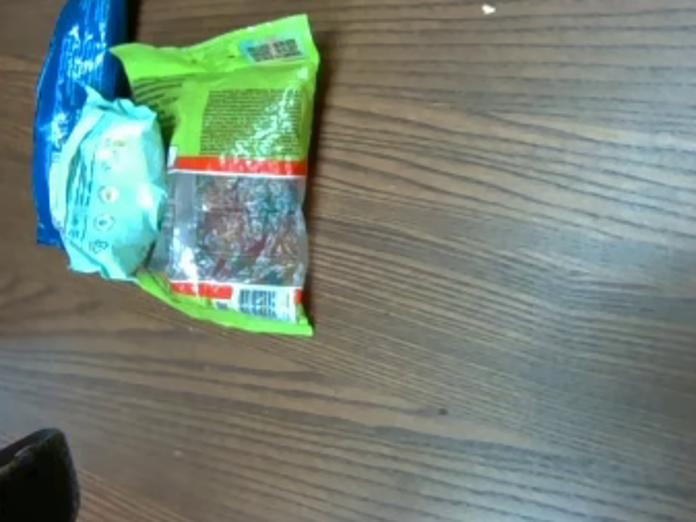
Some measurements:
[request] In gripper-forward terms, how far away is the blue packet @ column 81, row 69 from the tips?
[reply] 14.0 in
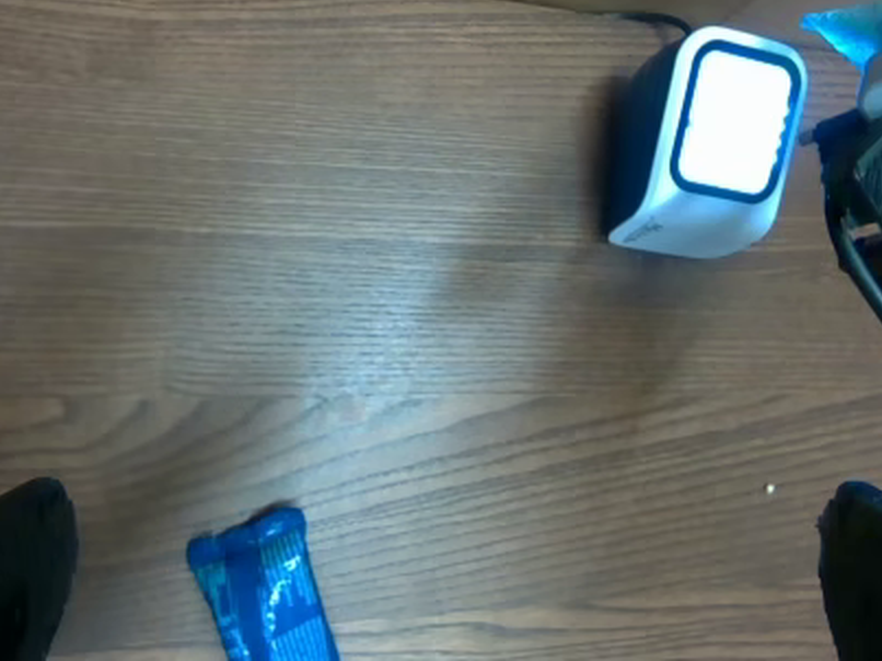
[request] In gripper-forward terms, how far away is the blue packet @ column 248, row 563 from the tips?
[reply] 7.1 in
